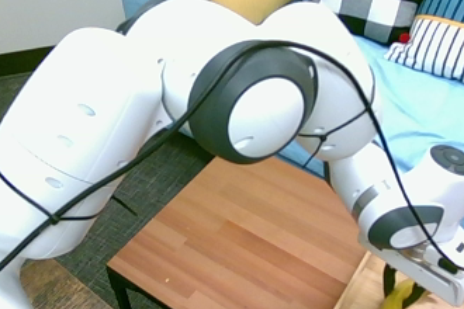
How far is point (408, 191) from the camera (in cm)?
77.7
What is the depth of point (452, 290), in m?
0.90
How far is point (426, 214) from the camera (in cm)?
77.3
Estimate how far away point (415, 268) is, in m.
0.93
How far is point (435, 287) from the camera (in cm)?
91.9
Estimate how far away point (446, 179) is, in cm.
77.1
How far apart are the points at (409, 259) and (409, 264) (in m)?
0.01
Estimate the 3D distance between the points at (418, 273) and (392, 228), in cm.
20.6
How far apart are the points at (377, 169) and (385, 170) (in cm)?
1.2
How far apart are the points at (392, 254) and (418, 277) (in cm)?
5.4
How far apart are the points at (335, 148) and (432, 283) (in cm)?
42.9
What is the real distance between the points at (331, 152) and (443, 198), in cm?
25.6
